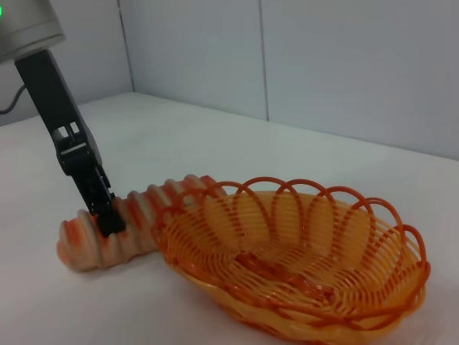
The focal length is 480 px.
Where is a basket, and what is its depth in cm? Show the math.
Pixel: (305, 267)
Endpoints: (152, 233), (424, 283)
Apparent size = sqrt((424 - 152)^2 + (283 - 233)^2) = 277 px
Physical size: about 18.2 cm
Distance = focal length * physical size / apparent size = 480 * 18.2 / 277 = 31.5 cm
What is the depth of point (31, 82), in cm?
35.8
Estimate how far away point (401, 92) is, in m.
0.52
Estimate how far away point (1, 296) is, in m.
0.37
